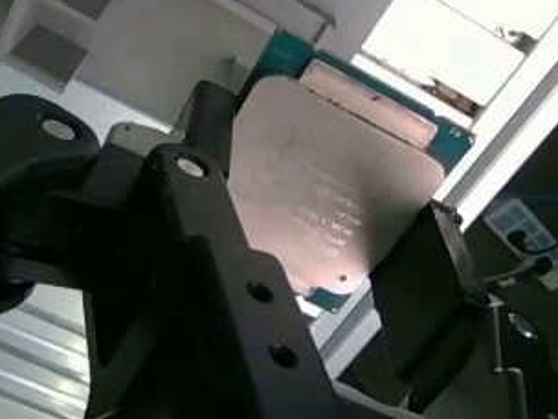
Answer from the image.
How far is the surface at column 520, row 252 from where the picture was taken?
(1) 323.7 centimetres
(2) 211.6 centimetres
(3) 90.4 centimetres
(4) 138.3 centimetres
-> 4
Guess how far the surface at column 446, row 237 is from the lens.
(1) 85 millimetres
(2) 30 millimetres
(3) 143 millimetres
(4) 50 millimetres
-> 3
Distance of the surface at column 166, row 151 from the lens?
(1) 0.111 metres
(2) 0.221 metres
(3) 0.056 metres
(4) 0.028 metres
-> 1
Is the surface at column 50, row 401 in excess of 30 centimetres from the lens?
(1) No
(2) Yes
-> 2
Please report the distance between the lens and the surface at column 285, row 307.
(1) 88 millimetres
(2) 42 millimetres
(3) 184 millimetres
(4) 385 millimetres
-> 1
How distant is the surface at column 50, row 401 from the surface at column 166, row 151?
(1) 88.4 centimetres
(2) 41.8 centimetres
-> 2
